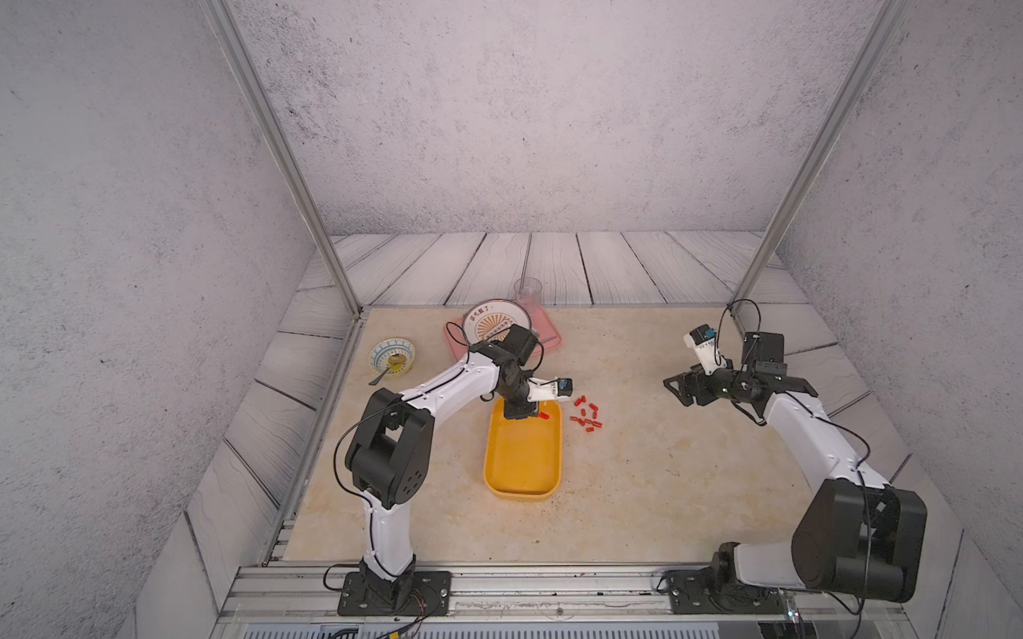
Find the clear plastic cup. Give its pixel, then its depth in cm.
(528, 290), 122.3 cm
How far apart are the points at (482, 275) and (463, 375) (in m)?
0.62
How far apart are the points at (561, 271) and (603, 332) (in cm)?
21.7
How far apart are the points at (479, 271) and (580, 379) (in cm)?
42.9
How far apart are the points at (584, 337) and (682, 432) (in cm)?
36.7
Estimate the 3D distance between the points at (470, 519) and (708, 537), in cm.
48.7
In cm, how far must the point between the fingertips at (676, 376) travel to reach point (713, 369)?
10.4
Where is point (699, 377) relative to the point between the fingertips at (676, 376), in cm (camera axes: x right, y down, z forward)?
0.2, -0.8, -10.8
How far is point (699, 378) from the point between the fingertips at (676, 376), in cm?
10.8
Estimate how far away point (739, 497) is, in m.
0.87
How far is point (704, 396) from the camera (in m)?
0.77
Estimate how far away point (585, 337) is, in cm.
116.7
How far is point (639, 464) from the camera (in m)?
0.92
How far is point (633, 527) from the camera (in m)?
0.83
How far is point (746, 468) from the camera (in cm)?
90.8
